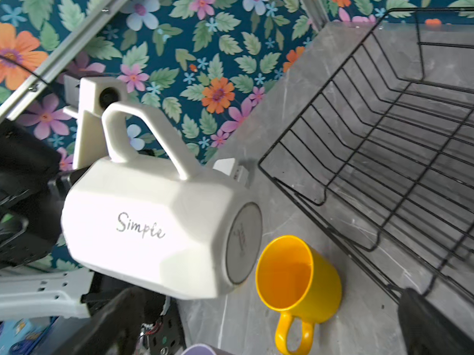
[request] Do you agree or disagree: the gripper isn't to the right of the yellow mug in the wrist camera image.
[reply] Agree.
[request] Would someone who claims the dish rack @ (445, 157) lies left of the image centre be mistaken?
[reply] Yes.
[request] Laying a cloth over one half of the frame, left or right, which half leaves the dish rack @ (445, 157) covered?
[reply] Right.
